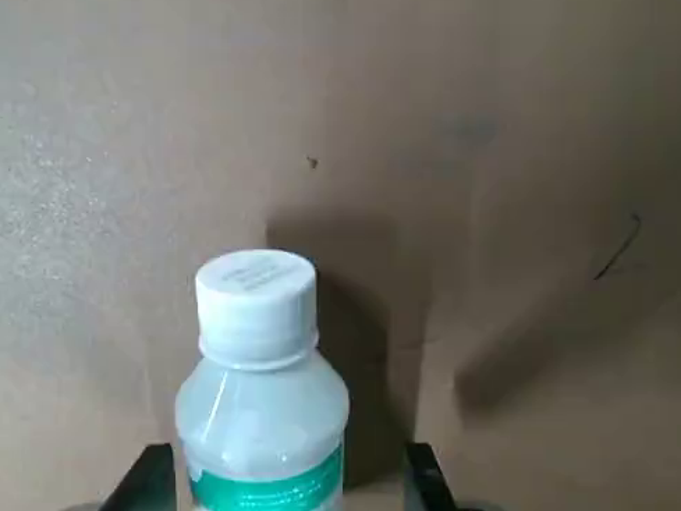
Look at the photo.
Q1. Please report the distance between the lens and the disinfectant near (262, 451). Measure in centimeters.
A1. about 12.5 centimeters

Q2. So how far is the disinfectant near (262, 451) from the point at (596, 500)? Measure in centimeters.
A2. about 12.5 centimeters

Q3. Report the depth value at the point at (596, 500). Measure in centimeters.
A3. about 18.2 centimeters

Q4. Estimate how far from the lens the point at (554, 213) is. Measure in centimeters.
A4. about 14.4 centimeters

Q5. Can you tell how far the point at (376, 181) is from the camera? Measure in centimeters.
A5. about 14.3 centimeters

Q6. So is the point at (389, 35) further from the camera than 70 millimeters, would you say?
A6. yes

